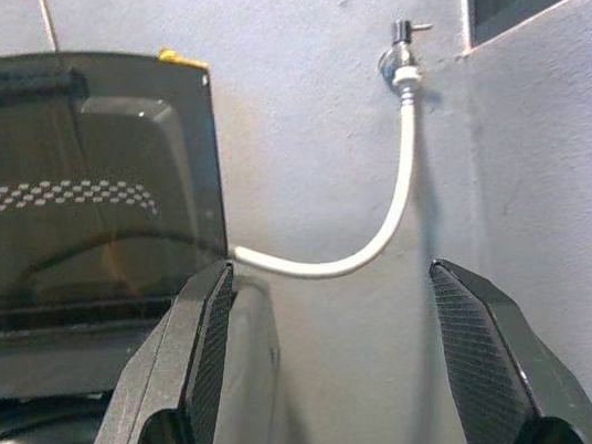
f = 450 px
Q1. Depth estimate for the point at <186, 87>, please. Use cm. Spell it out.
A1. Forty-seven centimetres

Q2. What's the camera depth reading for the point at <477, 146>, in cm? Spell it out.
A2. Sixty-four centimetres

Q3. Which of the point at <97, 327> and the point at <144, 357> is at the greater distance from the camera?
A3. The point at <97, 327>

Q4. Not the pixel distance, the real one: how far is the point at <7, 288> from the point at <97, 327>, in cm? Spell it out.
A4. Thirteen centimetres

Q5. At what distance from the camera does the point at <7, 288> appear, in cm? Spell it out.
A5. Fifty-one centimetres

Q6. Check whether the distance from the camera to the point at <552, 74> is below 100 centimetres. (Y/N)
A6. Y

